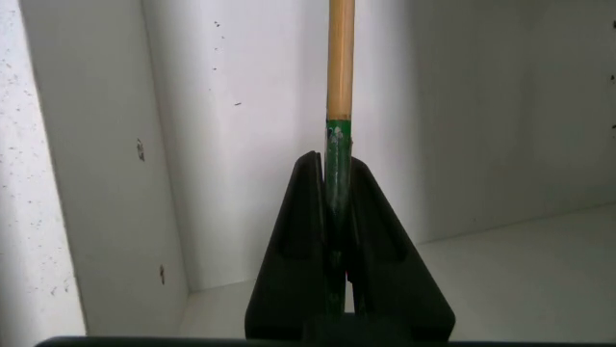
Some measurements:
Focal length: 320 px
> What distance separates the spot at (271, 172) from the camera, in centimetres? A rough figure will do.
Its depth is about 23 cm.
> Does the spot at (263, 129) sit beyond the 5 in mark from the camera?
yes
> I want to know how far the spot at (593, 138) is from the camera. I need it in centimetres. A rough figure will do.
28 cm from the camera.
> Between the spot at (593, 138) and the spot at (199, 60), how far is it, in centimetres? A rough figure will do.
About 34 cm, straight-line.
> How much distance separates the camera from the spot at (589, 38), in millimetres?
I'd say 275 mm.
